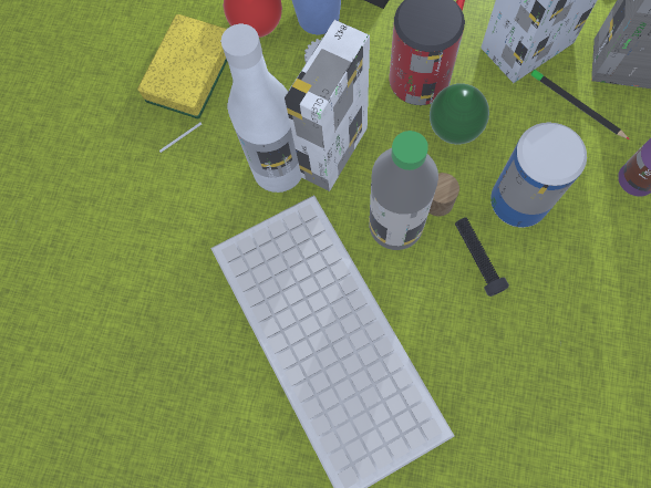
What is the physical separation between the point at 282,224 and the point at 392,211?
15.3cm

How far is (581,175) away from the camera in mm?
669

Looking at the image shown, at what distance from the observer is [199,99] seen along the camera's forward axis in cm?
70.1

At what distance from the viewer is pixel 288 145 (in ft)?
1.96

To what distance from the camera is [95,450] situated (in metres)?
0.60

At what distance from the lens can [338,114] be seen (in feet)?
1.86

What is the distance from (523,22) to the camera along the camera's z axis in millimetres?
632

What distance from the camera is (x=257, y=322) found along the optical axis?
620mm

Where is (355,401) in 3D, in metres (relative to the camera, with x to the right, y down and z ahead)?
(0.031, 0.160, 0.585)

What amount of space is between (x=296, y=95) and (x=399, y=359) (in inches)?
11.01

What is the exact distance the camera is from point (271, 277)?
0.64 metres

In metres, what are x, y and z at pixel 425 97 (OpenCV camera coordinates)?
(0.118, -0.171, 0.689)
